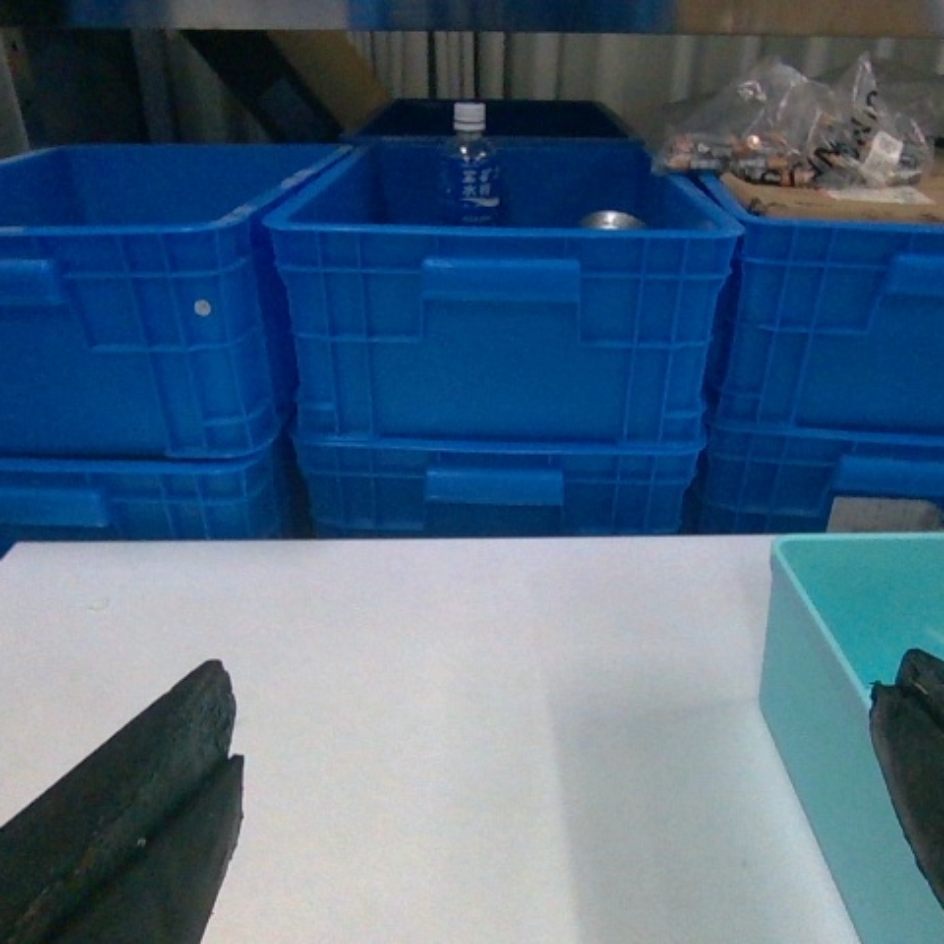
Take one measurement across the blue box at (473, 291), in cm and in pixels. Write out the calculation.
Actual size ≈ 29.0 cm
Edges: (288, 288), (717, 295)
Size in pixels = √((717 − 288)² + (295 − 288)²) = 429 px
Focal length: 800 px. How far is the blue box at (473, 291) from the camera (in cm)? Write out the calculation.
Distance = focal length × actual size ÷ size in pixels = 800 × 29.0 ÷ 429 = 54.1 cm
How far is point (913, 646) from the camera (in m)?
0.428
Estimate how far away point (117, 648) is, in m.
0.479
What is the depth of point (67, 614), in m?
0.505
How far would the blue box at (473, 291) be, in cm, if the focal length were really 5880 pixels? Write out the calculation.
Distance = focal length × actual size ÷ size in pixels = 5880 × 29.0 ÷ 429 = 397.5 cm
